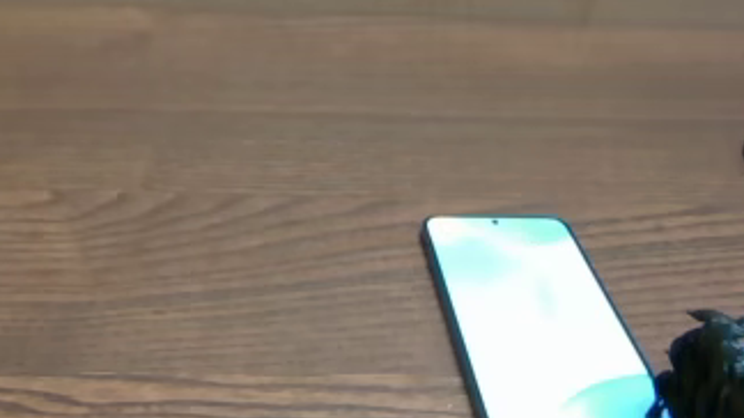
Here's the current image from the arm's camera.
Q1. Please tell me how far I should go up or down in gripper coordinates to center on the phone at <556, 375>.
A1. Shift 0.155 meters down.

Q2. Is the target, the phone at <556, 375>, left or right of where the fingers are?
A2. Right, I think.

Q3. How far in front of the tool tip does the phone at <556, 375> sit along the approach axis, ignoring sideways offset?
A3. 0.153 meters ahead.

